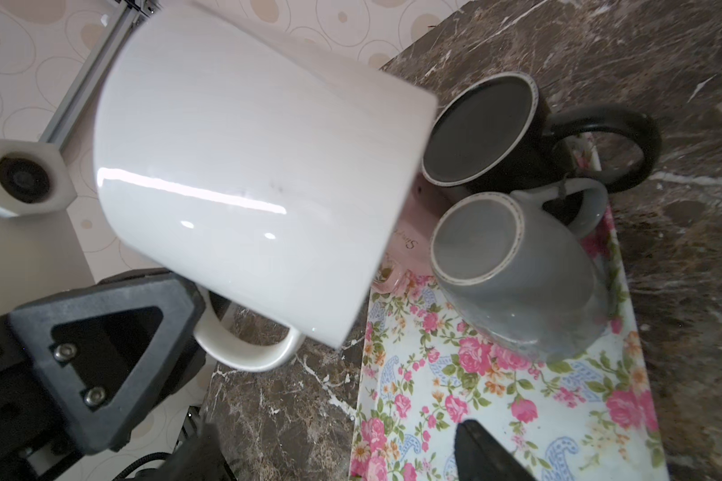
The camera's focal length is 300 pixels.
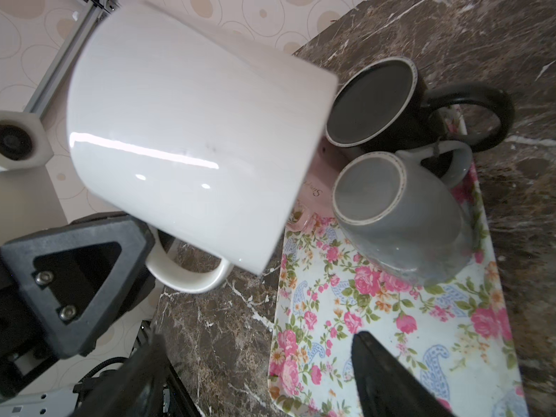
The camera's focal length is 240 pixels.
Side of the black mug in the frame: right.
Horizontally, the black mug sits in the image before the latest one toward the right.
